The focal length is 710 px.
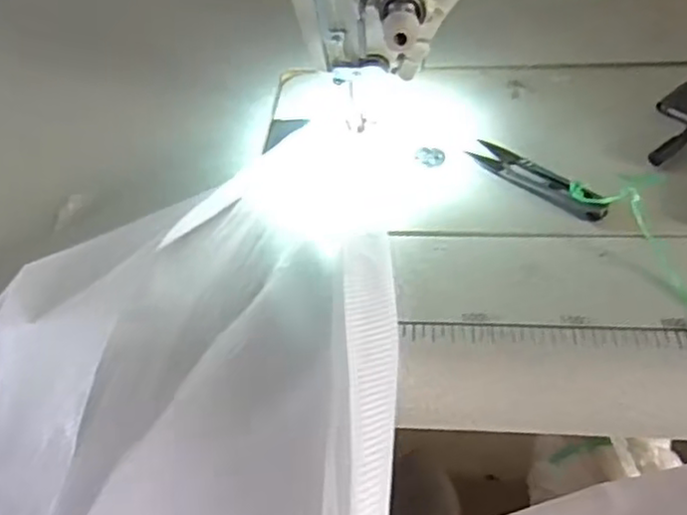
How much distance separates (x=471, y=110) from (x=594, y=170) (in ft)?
0.318

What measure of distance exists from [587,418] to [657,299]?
7.2cm

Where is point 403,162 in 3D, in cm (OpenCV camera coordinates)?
(3.9, -6.2, 46.0)

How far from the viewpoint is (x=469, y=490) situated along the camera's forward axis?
0.873m

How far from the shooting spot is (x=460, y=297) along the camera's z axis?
1.236 ft

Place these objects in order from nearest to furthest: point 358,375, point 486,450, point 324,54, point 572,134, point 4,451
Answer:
point 358,375, point 4,451, point 324,54, point 572,134, point 486,450

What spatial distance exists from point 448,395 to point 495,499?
0.552 m

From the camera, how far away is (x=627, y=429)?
1.145ft

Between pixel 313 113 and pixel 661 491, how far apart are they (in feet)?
1.041

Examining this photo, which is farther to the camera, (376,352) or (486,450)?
(486,450)

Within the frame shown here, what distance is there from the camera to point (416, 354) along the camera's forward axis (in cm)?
35.7

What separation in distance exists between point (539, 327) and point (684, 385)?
7.4 cm

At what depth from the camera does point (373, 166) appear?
1.500 feet

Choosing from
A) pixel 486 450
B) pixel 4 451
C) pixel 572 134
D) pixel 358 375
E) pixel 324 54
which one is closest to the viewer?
pixel 358 375

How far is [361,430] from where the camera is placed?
29.0 cm

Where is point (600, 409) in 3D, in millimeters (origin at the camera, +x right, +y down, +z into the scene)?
(128, 76, 352)

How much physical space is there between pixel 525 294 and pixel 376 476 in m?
0.138

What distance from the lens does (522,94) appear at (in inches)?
19.38

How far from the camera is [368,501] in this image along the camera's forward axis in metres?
0.275

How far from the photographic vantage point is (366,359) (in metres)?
0.321

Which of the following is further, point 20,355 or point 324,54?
point 324,54

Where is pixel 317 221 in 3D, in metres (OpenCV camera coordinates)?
(-0.016, -0.022, 0.427)
